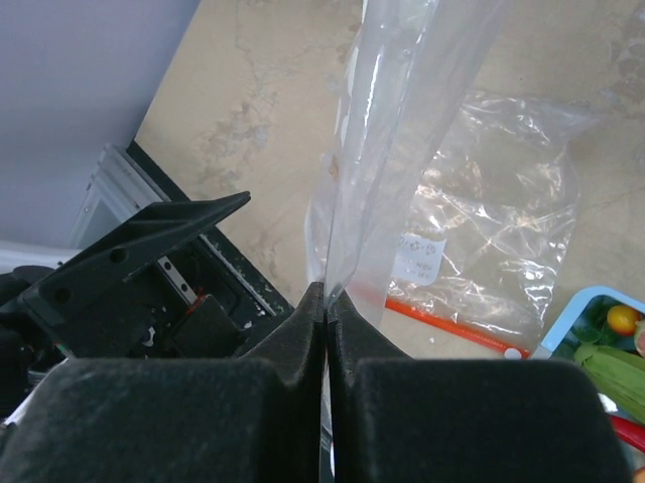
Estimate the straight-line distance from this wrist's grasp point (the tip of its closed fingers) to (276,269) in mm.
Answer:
397

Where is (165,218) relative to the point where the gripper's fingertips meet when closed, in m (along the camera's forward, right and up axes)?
(0.105, -0.104, 0.034)

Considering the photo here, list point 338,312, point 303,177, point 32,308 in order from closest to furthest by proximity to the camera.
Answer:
point 338,312 → point 32,308 → point 303,177

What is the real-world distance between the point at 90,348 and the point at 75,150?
581 mm

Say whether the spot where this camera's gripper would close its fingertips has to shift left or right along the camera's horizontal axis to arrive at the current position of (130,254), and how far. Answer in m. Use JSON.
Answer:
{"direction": "left", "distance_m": 0.110}

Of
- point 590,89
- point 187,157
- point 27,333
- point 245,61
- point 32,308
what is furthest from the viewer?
point 187,157

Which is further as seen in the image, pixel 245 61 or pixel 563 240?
pixel 245 61

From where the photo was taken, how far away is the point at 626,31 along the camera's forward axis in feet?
1.171

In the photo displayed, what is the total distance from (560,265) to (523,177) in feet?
0.307

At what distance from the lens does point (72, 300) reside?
204 mm

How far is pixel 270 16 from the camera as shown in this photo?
542 mm

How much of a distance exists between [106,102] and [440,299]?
0.608 metres

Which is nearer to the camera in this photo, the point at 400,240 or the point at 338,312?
the point at 338,312

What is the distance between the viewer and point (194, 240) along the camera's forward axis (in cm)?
60.2

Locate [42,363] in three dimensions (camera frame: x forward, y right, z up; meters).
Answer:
(0.256, -0.188, -0.077)

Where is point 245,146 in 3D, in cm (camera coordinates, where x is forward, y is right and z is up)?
(56.3, -11.9, 14.3)

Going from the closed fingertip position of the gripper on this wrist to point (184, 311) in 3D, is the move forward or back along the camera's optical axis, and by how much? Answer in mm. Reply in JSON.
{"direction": "forward", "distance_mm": 135}

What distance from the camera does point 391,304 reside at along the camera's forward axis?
459 millimetres

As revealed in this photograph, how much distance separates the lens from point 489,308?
0.410 metres

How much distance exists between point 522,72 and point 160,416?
461 millimetres

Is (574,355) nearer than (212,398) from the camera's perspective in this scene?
No

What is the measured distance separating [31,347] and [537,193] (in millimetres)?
440

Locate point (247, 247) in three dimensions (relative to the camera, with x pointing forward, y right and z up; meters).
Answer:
(0.563, -0.116, 0.000)

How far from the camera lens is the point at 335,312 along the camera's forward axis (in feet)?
0.355

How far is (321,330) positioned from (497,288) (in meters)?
0.356

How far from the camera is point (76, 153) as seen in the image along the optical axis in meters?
0.665

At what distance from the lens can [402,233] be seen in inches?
17.73
